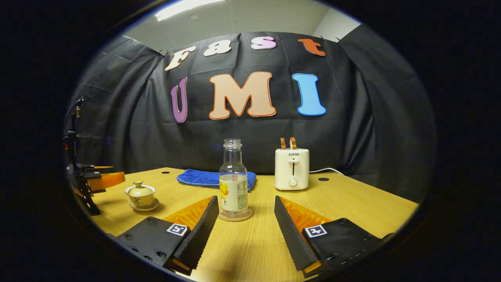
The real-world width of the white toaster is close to 12.4 centimetres.
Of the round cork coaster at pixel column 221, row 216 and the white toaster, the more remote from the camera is the white toaster.
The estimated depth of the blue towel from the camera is 51.8 centimetres.
